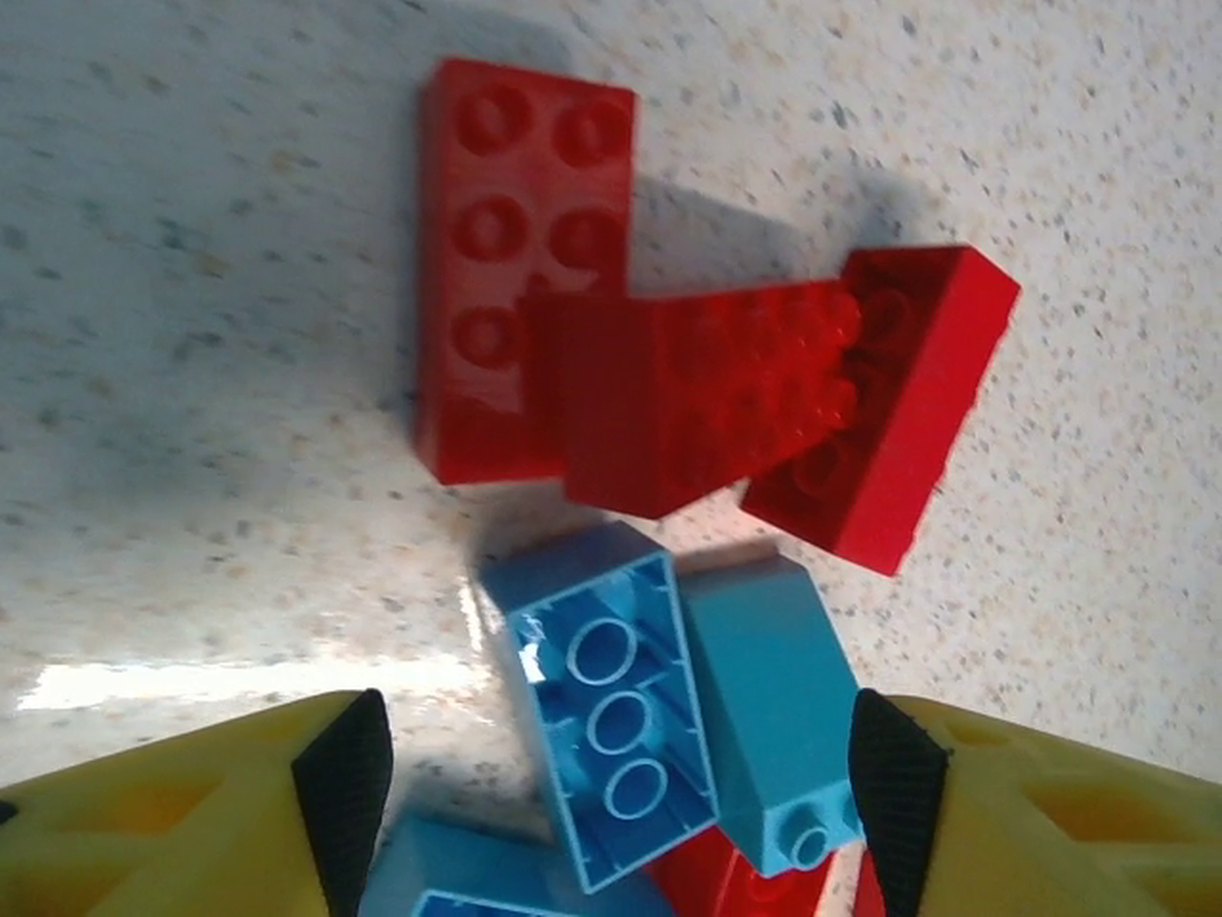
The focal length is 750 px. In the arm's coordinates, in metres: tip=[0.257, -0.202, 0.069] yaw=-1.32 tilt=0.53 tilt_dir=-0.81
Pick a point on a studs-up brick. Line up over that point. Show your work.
Studs-up brick: pixel (524, 151)
Going straight down, the gripper lands at: (516, 610)
Offset right in the image ~ 0.004 m
Offset up in the image ~ 0.074 m
Image right, in the arm's axes = (cos(yaw), sin(yaw)) = (cos(-1.32), sin(-1.32)) = (0.248, -0.969)
Image up, in the arm's axes = (-sin(yaw), cos(yaw)) = (0.969, 0.248)
Move = offset right * image right + offset up * image up = 0.004 * (0.248, -0.969) + 0.074 * (0.969, 0.248) = (0.073, 0.014) m
Goal = tip + move = (0.257, -0.202) + (0.073, 0.014) = (0.330, -0.188) m
Length of the move = sqrt(0.073**2 + 0.014**2) = 0.074 m
Lined up already (within 0.02 m)? 0.074 >= 0.02, so no
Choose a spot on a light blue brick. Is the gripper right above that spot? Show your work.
Light blue brick: pixel (774, 677)
Going straight down, the gripper lands at: (516, 610)
Offset right in the image ~ 0.052 m
Offset up in the image ~ -0.022 m
Image right, in the arm's axes = (cos(yaw), sin(yaw)) = (cos(-1.32), sin(-1.32)) = (0.248, -0.969)
Image up, in the arm's axes = (-sin(yaw), cos(yaw)) = (0.969, 0.248)
Move = offset right * image right + offset up * image up = 0.052 * (0.248, -0.969) + (-0.022) * (0.969, 0.248) = (-0.008, -0.056) m
Goal = tip + move = (0.257, -0.202) + (-0.008, -0.056) = (0.249, -0.258) m
Length of the move = sqrt((-0.008)**2 + (-0.056)**2) = 0.057 m
Lined up (within 0.02 m)? 0.057 >= 0.02, so no
